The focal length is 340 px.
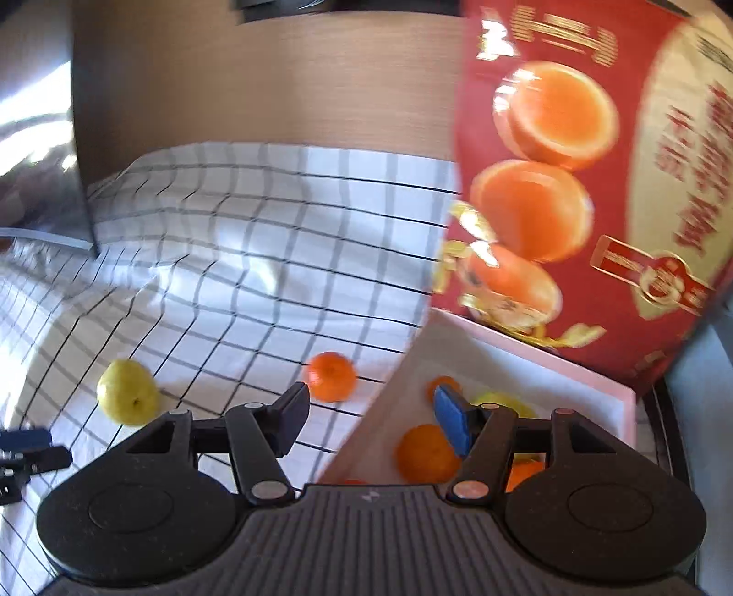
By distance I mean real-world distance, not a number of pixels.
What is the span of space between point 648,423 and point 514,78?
0.344 m

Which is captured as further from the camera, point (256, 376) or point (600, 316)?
point (256, 376)

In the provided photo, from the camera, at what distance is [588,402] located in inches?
9.63

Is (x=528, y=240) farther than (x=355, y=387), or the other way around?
(x=355, y=387)

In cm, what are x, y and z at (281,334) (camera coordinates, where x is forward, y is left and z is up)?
(32.9, 8.7, -2.6)

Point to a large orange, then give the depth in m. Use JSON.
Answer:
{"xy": [426, 454], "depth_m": 0.212}

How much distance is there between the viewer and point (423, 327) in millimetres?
255

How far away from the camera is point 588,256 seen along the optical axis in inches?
8.15

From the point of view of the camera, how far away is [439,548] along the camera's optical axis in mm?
42

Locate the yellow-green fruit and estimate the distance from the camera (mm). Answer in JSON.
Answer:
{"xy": [126, 391], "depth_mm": 219}

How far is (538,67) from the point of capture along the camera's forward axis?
0.161 m

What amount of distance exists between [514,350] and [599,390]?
0.289 feet

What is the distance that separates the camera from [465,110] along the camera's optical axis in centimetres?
21.1

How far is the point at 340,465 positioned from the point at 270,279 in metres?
0.210

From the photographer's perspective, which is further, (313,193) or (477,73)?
(313,193)

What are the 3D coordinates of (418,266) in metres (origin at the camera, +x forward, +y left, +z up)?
(0.349, -0.050, 0.043)

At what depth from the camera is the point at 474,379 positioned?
0.290 m

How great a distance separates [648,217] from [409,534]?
0.243 meters

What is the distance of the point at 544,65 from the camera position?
158 mm
